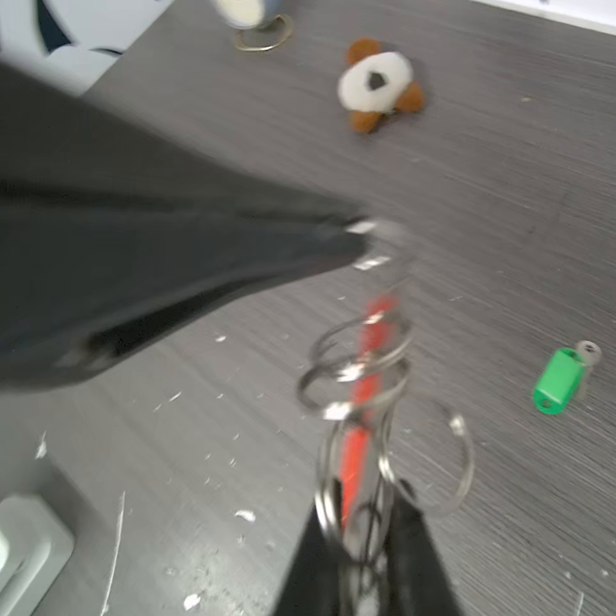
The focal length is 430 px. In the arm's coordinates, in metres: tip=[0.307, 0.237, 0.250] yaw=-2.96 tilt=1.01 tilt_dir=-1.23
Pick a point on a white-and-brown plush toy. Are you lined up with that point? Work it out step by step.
White-and-brown plush toy: pixel (380, 88)
Spot straight below the gripper: (451, 512)
Gap right in the image ≈ -0.034 m
Gap up in the image ≈ 0.350 m
Image right, in the arm's axes = (cos(yaw), sin(yaw)) = (cos(-2.96), sin(-2.96)) = (-0.984, -0.181)
Image up, in the arm's axes = (-sin(yaw), cos(yaw)) = (0.181, -0.984)
Move = gap right × image right + gap up × image up = -0.034 × (-0.984, -0.181) + 0.350 × (0.181, -0.984) = (0.097, -0.338) m
New position = tip + move = (0.307, 0.237) + (0.097, -0.338) = (0.404, -0.101) m
Distance to move = √(0.097² + (-0.338)²) = 0.352 m
Lined up (within 0.02 m)? 0.352 ≥ 0.02, so no
